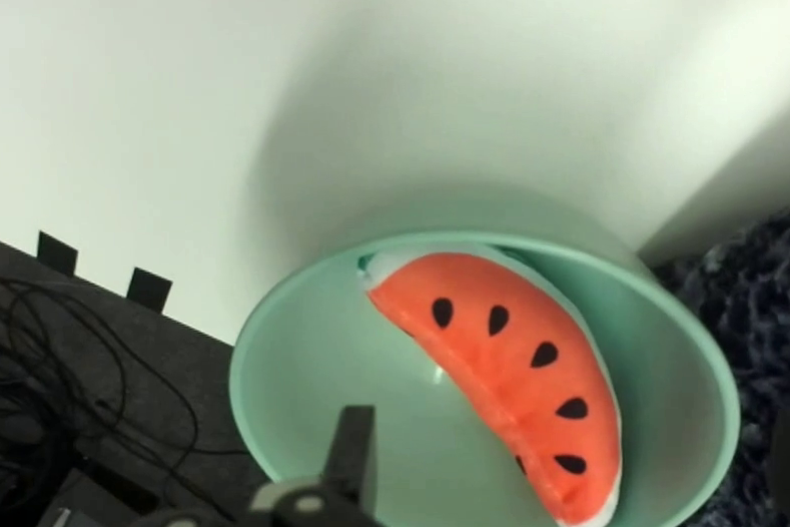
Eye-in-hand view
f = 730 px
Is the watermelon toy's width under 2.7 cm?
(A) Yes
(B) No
B
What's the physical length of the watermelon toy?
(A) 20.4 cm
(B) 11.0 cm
B
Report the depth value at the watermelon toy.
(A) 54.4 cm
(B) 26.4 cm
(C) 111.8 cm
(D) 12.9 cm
B
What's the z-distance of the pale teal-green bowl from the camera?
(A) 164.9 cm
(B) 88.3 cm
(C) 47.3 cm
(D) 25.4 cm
D
